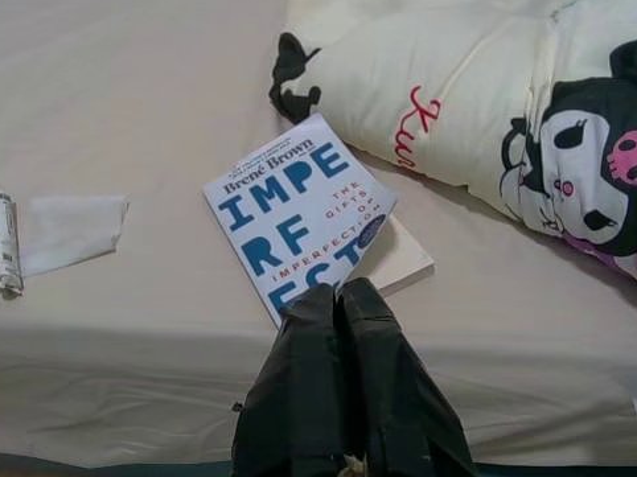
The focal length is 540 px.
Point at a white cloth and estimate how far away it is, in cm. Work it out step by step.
Position in the image: (64, 231)
Edge pixels: (19, 237), (119, 235)
Size in pixels = sqrt((119 - 19)^2 + (237 - 235)^2) = 100 px
Physical size ≈ 9.7 cm
Distance = focal length * physical size / size in pixels = 540 * 9.7 / 100 = 52.4 cm
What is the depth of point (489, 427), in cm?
45.9
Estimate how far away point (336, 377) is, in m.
0.073
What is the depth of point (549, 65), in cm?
44.2
